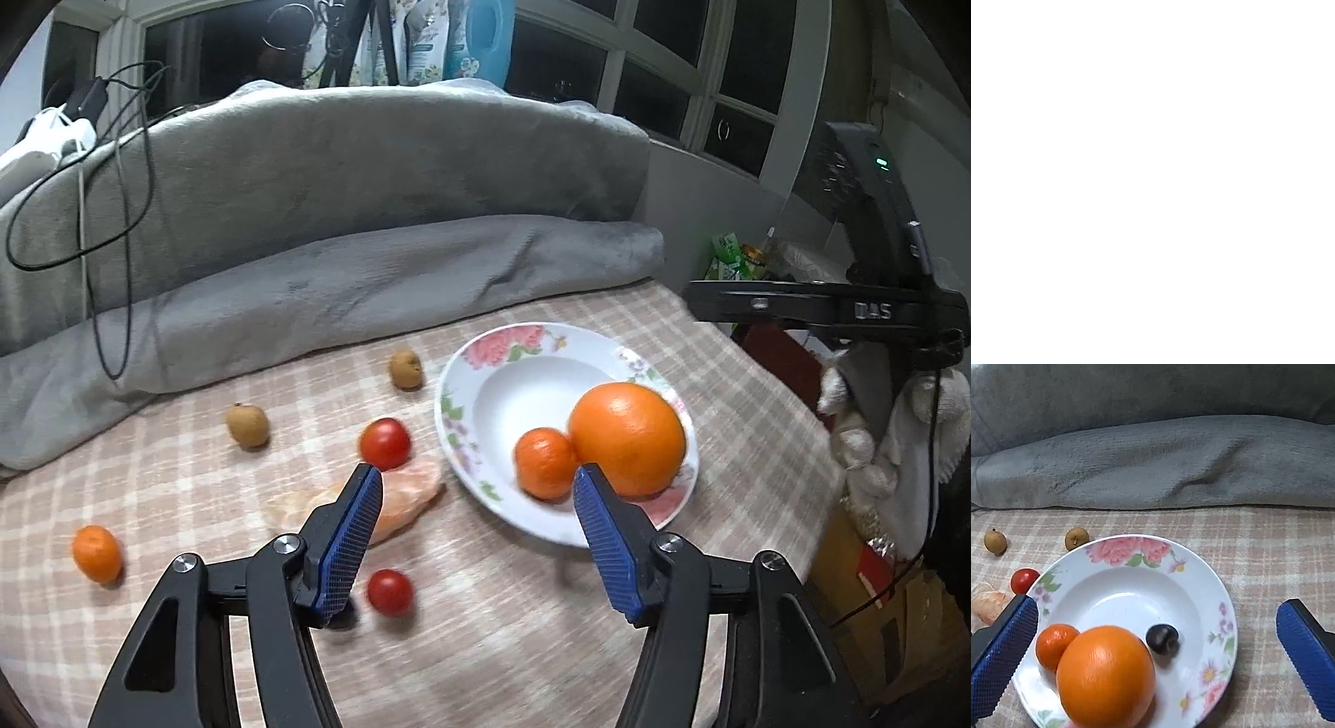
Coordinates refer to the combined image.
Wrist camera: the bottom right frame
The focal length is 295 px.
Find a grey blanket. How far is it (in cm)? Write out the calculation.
Location: (1177, 464)
Opposite edges: (1164, 421), (1166, 508)
Size in the image = √((1166 − 1164)² + (508 − 421)²) = 87 px
True size ≈ 9.0 cm
Depth = focal length × true size ÷ size in the image = 295 × 9.0 ÷ 87 = 30.5 cm
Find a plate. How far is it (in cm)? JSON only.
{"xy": [1200, 583], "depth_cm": 21.3}
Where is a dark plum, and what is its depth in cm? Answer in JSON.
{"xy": [1162, 638], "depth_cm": 19.5}
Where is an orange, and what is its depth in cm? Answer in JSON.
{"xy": [1106, 686], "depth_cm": 14.0}
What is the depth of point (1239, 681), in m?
0.181
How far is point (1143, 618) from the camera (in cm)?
22.9
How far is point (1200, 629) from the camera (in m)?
0.199
